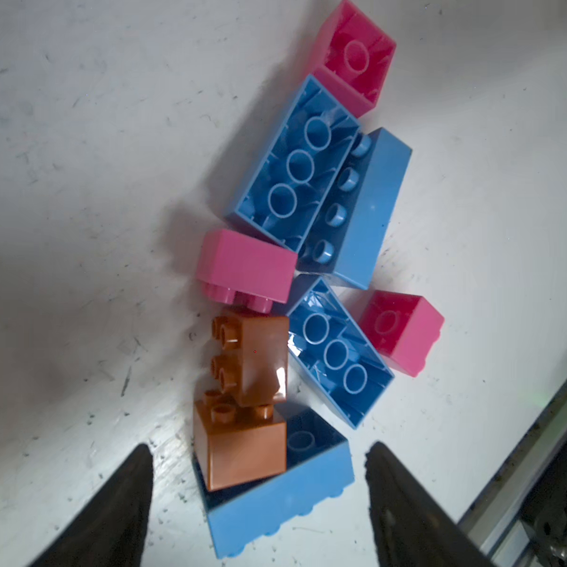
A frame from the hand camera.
Question: Does the pink lego located at column 400, row 323 lie left or right of the jaws? Tell me briefly.
Answer: I'd say right.

Question: Am I, at my fingertips, closer than 15 cm to the blue lego located at column 343, row 243? (Y/N)
Answer: Y

Question: From the tips of the fingers, how far is it to the blue brick located at column 340, row 363 (cm)? Tell me briefly.
Answer: About 6.4 cm.

Question: How far forward must the end effector still travel before its fingertips come level with the pink lego located at column 400, row 323 (cm)? Tell me briefly.
Answer: Approximately 6.3 cm.

